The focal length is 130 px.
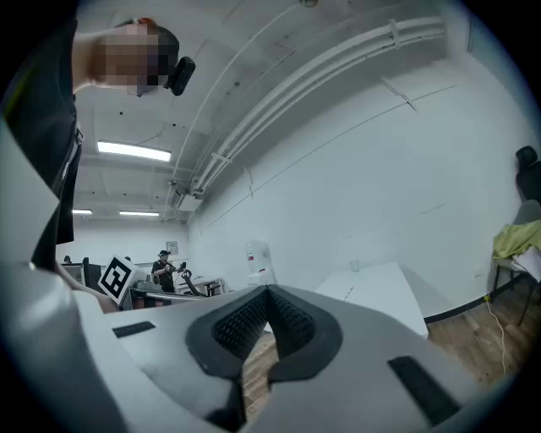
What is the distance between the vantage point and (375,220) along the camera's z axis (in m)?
0.958

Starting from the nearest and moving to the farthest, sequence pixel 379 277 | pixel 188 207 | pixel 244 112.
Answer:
pixel 379 277 → pixel 244 112 → pixel 188 207

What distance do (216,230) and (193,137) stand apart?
1.946 meters

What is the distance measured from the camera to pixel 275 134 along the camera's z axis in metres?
1.747

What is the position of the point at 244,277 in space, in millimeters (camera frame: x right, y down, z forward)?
(-442, 1041, 2020)

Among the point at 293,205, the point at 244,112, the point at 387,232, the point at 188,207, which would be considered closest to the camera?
the point at 387,232

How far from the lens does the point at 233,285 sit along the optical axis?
2.216 m

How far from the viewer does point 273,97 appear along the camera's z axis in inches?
43.07

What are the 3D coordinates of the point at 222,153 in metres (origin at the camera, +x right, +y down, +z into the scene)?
(-0.747, -0.980, 1.799)

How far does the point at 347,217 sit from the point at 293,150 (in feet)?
3.505

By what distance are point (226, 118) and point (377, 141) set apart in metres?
2.006

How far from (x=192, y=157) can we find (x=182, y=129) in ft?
2.258

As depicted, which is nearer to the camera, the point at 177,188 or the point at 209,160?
the point at 209,160

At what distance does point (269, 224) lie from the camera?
1737mm

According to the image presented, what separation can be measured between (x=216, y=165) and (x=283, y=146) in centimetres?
119.7

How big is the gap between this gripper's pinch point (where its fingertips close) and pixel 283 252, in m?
1.528

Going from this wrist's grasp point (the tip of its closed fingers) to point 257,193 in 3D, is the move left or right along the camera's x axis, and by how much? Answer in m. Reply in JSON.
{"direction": "left", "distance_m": 0.197}

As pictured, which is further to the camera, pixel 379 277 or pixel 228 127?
pixel 228 127

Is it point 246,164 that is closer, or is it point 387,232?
point 387,232

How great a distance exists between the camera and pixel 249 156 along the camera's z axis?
6.848 feet

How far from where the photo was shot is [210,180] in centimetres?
221.5

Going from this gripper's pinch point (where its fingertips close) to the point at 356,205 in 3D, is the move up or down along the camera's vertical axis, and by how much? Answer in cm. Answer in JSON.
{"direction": "up", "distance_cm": 15.3}

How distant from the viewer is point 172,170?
2.337 metres

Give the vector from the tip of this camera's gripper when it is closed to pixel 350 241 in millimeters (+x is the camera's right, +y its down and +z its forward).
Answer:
(768, 186, 989)

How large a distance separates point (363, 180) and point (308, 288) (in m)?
1.292

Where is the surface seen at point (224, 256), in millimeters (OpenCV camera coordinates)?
(-935, 812, 2429)

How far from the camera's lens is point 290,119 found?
159.1cm
